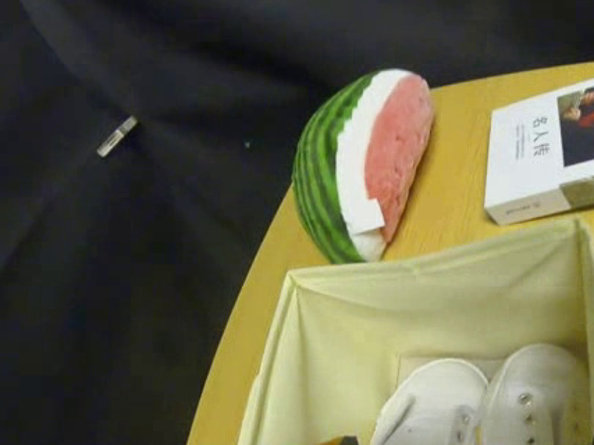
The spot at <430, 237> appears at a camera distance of 48.0cm.
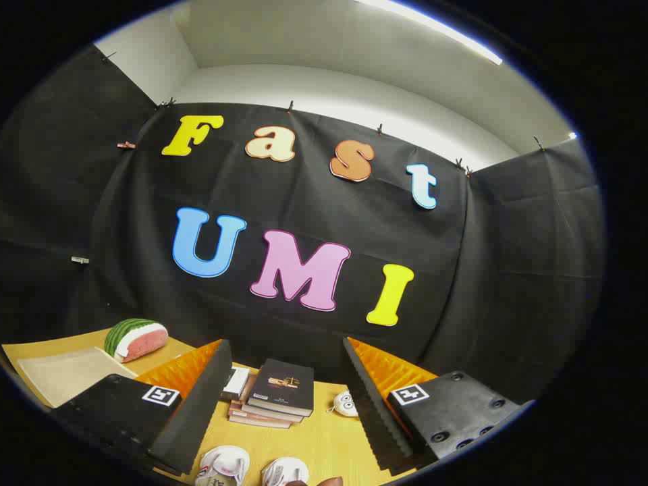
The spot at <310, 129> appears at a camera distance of 101.4cm.
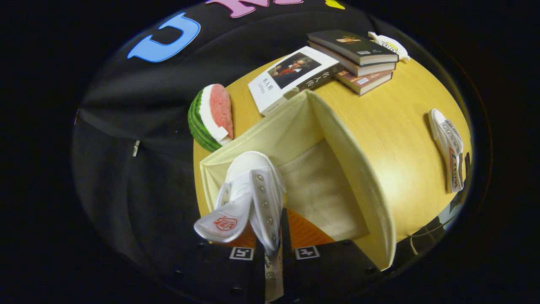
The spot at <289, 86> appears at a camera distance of 30.3cm.
